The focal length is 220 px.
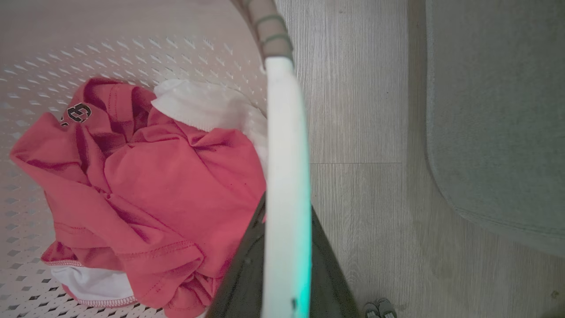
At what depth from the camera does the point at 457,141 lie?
0.18 metres

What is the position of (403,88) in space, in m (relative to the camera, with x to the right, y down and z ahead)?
(0.207, -0.117, 0.362)

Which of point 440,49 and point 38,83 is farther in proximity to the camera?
point 440,49

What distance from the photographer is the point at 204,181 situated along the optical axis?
0.509 ft

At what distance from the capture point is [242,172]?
0.524 feet

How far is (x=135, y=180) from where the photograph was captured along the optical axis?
15.4 centimetres

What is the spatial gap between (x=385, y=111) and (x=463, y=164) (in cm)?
20.9

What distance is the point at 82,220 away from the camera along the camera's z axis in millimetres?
137

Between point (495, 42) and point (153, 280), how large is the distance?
11.02 inches

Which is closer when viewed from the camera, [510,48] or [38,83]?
[510,48]

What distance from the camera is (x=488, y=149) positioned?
14.9cm

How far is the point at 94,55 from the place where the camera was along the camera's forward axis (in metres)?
0.15

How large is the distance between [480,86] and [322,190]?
0.865 feet

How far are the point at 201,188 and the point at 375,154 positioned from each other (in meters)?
0.30

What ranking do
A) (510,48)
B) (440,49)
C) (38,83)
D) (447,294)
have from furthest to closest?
(447,294), (440,49), (38,83), (510,48)

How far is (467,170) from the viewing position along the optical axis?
0.566 feet

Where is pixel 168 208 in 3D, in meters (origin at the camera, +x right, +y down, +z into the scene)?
(-0.080, 0.036, 0.152)

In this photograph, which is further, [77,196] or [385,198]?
[385,198]

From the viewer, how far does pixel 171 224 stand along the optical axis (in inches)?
5.99

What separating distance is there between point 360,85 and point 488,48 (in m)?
0.24

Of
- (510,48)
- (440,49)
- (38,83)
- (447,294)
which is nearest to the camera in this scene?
(510,48)

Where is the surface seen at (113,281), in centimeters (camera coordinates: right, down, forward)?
(-14.8, 11.0, 18.6)

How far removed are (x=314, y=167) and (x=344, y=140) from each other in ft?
0.23
